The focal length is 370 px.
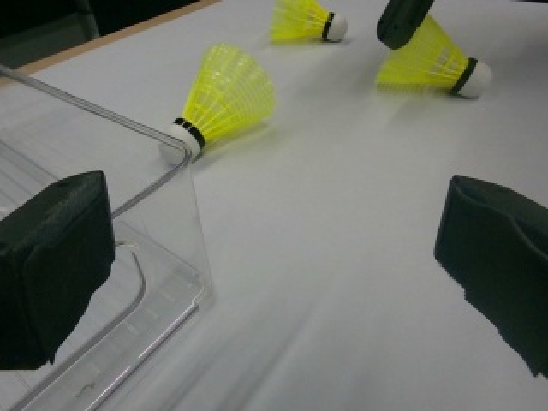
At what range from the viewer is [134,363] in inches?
5.82

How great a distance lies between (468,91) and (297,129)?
0.15 metres

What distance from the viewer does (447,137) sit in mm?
270

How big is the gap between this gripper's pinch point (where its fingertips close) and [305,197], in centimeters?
11.5

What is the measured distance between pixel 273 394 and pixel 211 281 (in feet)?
0.19

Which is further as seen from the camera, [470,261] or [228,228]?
[228,228]

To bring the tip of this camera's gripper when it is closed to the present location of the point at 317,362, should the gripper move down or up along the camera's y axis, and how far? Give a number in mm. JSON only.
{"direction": "down", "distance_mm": 61}

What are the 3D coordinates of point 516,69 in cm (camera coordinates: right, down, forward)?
(22.1, -12.5, 35.4)

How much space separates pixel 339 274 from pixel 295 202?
0.185ft

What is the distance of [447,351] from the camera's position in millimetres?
153

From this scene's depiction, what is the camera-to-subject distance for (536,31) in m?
0.43

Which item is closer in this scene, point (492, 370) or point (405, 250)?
point (492, 370)

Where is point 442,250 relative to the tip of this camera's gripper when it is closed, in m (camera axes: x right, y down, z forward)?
(0.037, 0.008, -0.024)

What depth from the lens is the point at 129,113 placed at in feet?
1.02

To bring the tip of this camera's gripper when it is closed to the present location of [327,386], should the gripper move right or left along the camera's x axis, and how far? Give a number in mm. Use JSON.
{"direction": "right", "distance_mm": 18}

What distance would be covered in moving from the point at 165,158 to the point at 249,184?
10.7 cm

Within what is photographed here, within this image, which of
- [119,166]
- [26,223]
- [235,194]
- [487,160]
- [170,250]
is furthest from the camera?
[487,160]

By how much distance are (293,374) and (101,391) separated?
0.07m

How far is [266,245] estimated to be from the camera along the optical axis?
0.20 meters

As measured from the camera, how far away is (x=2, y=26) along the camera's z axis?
4.468 feet

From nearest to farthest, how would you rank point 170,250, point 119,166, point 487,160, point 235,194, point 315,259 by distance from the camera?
point 170,250
point 119,166
point 315,259
point 235,194
point 487,160

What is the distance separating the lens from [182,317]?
164mm

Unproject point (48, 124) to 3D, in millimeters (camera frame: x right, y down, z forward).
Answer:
(-118, -43, 187)

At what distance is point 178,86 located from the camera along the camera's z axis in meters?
0.35

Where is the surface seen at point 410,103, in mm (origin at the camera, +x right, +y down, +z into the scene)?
(110, -83, 310)

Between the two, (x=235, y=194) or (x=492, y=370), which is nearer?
(x=492, y=370)
